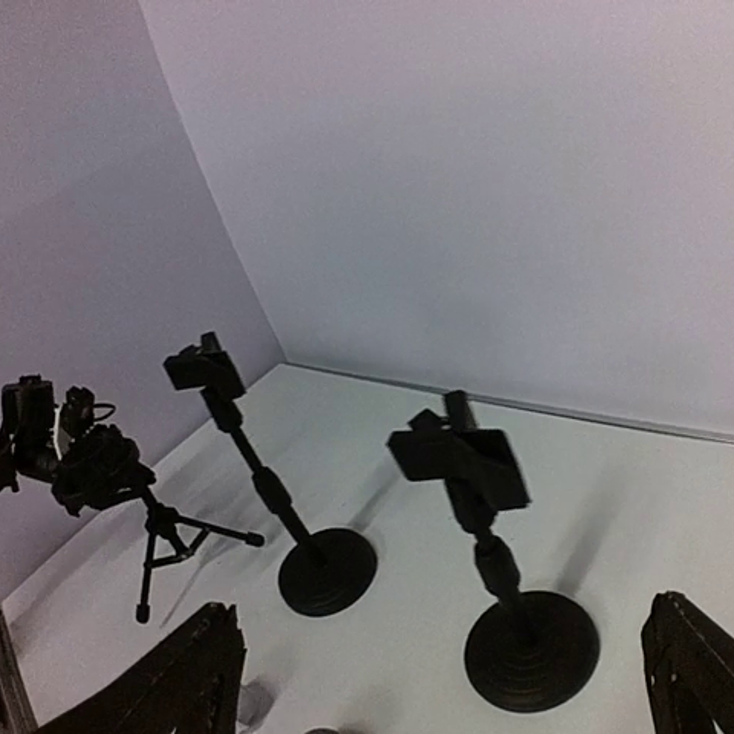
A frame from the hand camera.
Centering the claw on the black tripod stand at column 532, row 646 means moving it 7.2 cm right and 27.3 cm down.
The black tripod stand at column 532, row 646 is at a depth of 37.1 cm.
